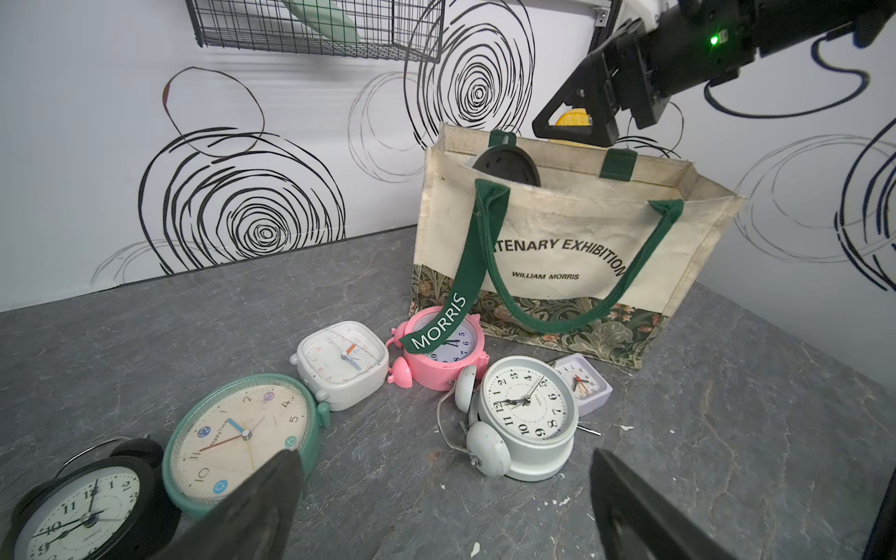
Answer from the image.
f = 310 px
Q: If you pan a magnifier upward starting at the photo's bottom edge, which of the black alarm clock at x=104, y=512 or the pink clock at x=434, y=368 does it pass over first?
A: the black alarm clock
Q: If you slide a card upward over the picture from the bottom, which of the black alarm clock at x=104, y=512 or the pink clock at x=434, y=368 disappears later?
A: the pink clock
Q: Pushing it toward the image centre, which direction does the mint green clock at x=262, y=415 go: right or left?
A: right
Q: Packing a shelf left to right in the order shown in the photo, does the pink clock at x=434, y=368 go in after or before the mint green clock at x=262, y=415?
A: after
